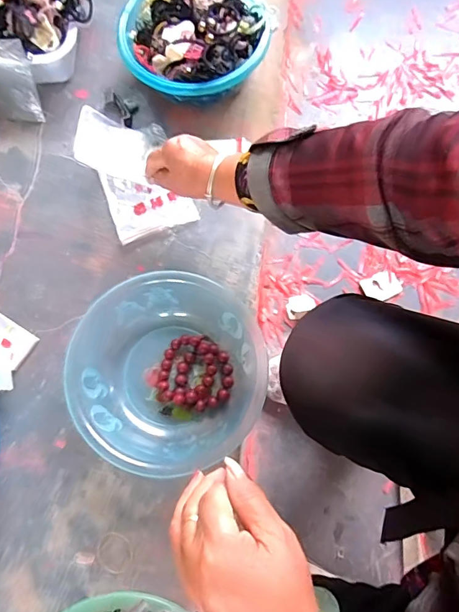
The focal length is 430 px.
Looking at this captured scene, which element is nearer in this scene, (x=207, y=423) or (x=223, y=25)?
(x=207, y=423)

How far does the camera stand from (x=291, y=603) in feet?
0.793

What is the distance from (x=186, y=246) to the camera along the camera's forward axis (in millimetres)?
629

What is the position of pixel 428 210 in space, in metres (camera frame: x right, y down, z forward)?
(0.137, -0.065, 0.294)

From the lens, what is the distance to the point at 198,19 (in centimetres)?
64.2

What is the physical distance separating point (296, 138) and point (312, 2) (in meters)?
0.834

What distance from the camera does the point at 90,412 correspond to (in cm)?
51.0

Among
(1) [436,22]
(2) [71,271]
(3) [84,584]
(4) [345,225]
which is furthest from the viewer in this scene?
(1) [436,22]

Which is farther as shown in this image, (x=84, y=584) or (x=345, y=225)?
(x=84, y=584)

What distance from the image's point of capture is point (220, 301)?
55.3 centimetres

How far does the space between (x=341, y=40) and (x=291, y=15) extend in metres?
0.132

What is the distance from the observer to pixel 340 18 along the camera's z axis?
3.274ft

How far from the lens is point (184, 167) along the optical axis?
1.612 ft

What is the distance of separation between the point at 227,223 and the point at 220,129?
0.571ft

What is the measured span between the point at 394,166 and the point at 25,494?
1.797ft

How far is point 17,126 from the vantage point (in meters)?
0.685

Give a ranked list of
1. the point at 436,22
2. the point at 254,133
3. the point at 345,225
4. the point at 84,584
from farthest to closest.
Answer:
1. the point at 436,22
2. the point at 254,133
3. the point at 84,584
4. the point at 345,225

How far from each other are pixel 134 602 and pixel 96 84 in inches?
28.81

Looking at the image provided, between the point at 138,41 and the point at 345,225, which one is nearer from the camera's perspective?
the point at 345,225

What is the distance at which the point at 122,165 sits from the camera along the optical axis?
65.5 cm

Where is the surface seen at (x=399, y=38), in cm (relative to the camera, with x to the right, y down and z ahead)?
(38.7, -60.7, 97.9)

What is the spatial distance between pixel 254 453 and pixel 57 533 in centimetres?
32.6

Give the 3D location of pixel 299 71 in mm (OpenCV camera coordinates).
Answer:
(157, -522, 957)
